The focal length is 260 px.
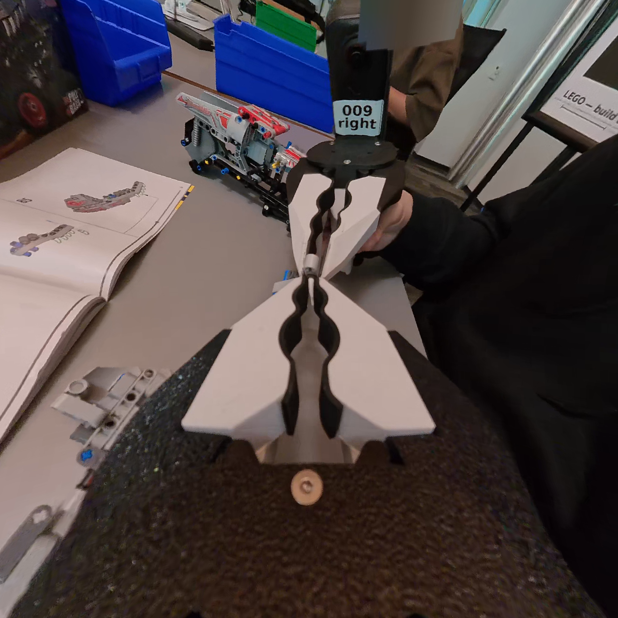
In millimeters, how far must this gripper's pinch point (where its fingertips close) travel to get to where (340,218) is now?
53

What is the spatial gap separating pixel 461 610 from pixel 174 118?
1.846 ft

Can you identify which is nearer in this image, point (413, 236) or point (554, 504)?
point (554, 504)

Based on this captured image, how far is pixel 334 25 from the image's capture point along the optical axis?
0.164 m

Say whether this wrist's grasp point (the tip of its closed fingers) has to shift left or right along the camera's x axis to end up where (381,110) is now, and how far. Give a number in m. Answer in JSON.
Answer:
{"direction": "right", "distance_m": 0.058}

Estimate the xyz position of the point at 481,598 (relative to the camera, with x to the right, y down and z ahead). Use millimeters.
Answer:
(25, 42, 38)

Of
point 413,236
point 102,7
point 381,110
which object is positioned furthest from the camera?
point 102,7

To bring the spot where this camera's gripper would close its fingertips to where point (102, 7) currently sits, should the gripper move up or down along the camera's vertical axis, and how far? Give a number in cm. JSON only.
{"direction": "up", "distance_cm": 47.7}

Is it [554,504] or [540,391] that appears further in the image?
[540,391]

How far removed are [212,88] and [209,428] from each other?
0.732 metres

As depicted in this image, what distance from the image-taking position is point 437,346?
0.298 m

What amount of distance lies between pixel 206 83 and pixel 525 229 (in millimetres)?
673

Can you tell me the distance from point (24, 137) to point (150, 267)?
20.8 centimetres

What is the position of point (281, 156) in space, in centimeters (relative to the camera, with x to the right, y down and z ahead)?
(-3.0, -16.6, 28.1)

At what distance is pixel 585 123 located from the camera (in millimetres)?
516

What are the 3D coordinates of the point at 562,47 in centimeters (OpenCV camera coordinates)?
(243.6, -251.9, 249.4)

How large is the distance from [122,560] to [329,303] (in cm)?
9.1

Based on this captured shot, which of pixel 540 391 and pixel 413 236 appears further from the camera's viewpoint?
pixel 413 236

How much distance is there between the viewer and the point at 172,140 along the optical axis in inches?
14.53

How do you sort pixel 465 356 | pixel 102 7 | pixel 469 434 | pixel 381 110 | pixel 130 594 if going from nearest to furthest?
1. pixel 130 594
2. pixel 469 434
3. pixel 381 110
4. pixel 465 356
5. pixel 102 7

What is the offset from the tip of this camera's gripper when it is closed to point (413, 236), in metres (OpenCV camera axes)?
(0.115, -0.066, 0.133)

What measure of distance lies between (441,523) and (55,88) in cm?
48.1

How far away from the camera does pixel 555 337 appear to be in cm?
21.3

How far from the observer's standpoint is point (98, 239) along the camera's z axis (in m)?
0.208

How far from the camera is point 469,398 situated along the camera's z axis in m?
0.246

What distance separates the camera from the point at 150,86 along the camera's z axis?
0.458 meters

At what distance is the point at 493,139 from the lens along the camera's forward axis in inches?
118.19
